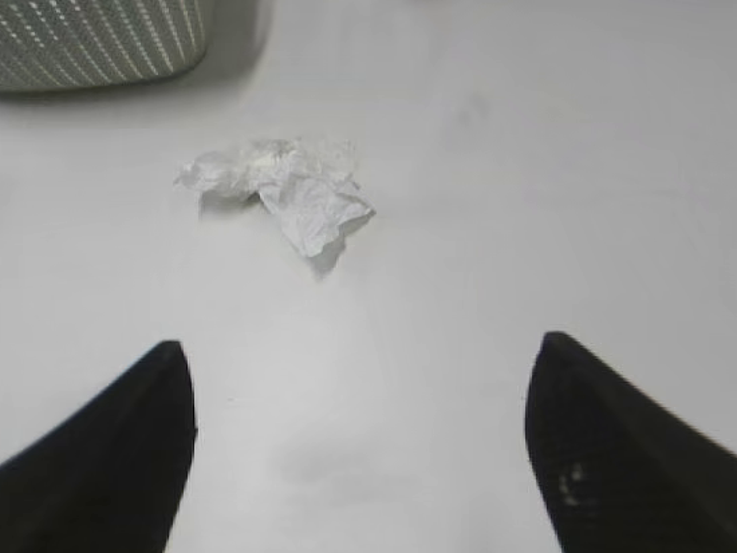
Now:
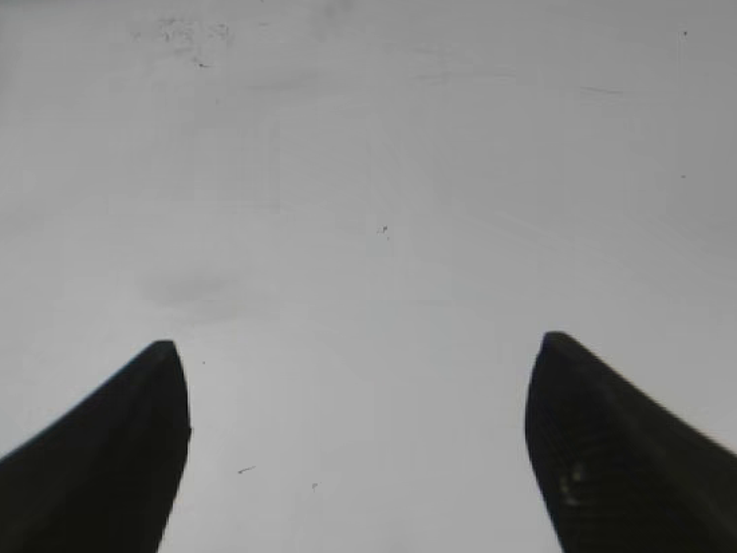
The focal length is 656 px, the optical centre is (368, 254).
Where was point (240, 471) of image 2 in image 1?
out of view
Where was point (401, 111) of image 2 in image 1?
[543, 249]
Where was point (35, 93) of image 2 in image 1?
[163, 229]
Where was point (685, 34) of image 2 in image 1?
out of view
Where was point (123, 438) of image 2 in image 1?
on the gripper
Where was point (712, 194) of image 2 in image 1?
out of view
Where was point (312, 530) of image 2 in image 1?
out of view
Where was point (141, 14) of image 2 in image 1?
[266, 133]
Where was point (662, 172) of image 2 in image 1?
out of view
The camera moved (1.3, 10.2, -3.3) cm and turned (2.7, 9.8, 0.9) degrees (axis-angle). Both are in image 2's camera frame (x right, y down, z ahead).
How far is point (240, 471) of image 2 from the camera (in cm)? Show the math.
In image 1: out of view, so can't triangulate
Depth by eye: about 29.6 cm
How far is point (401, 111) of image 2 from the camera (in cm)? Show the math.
In image 1: (543, 249)
Lens distortion: small
With the camera's turn undone = (543, 249) rotated by (-2.7, -9.8, -0.9) degrees = (427, 278)
Parallax in y = 278 - 111 = 167 px
Pixels from centre = 278 - 254 = 24 px
Depth = (focal length * move down - pixels from centre * move ahead) / parallax = (656 * 10.2 - 24 * (-3.3)) / 167 = (6691.2 - (-79.2)) / 167 = 6770.4 / 167 = 40.5 cm
